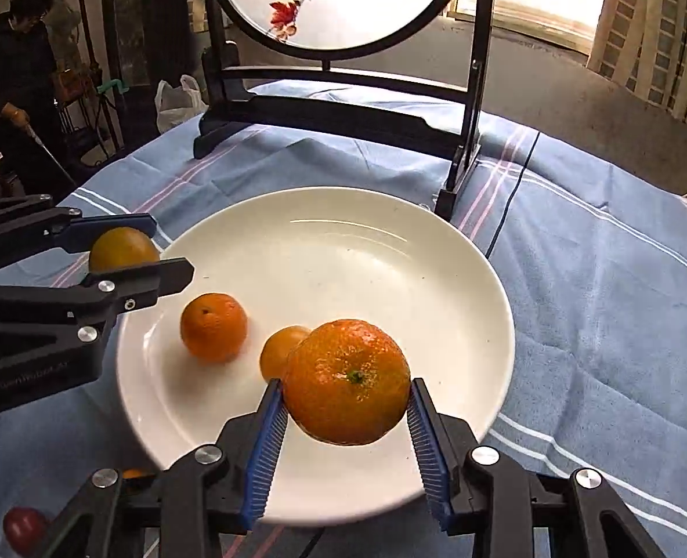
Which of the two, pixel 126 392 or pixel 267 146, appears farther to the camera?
pixel 267 146

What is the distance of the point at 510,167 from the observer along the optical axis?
401 mm

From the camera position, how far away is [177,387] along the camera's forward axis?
0.663ft

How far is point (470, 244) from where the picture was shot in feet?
0.809

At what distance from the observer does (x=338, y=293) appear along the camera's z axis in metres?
0.257

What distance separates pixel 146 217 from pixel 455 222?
0.854 ft

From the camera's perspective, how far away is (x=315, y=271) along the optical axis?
273 millimetres

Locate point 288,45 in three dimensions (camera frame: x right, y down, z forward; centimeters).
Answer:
(-6.4, -27.0, 34.5)

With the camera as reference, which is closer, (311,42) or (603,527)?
(603,527)

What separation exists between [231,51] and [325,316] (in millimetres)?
411

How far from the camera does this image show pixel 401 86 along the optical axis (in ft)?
1.082

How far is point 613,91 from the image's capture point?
63.7cm

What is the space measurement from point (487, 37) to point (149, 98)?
1.572 metres

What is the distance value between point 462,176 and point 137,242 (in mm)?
300

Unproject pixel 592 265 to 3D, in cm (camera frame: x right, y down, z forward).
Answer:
(23.5, -1.6, 28.0)

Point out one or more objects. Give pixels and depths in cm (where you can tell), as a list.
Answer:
- bright orange mandarin (347,381): 10.0 cm
- person (24,76)

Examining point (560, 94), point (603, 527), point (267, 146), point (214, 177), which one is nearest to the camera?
point (603, 527)

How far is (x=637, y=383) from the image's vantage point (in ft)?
0.636
